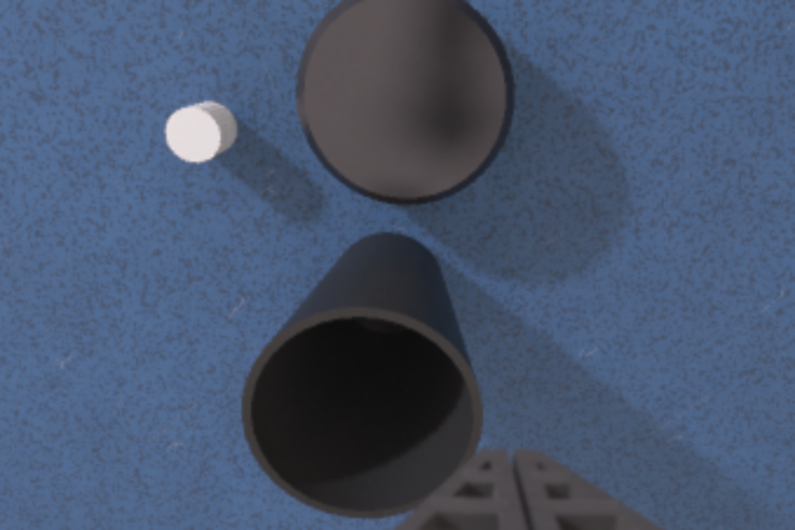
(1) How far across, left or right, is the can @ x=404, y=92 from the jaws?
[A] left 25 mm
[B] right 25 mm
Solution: [A]
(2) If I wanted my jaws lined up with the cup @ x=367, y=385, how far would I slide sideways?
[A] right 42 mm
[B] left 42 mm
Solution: [B]
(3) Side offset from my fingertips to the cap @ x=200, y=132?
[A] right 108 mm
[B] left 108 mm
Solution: [B]
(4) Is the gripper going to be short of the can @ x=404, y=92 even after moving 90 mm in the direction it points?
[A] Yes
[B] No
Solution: [A]
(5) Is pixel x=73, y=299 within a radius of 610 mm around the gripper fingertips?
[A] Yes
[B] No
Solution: [A]
